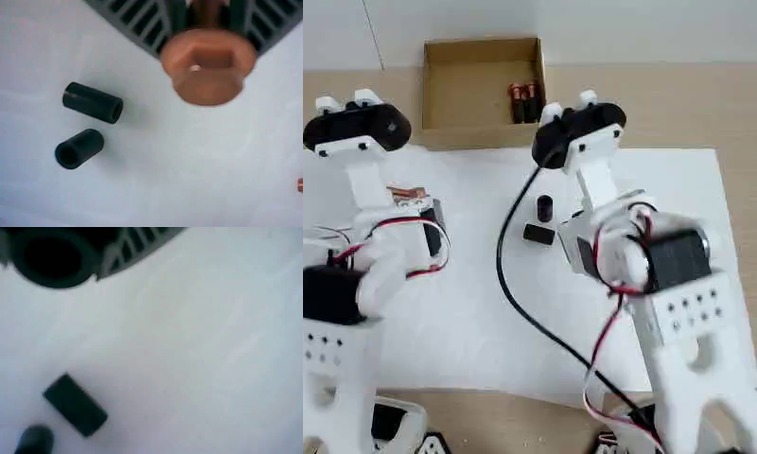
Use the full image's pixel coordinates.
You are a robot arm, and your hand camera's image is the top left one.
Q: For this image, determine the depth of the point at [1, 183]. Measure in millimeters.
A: Around 236 millimeters
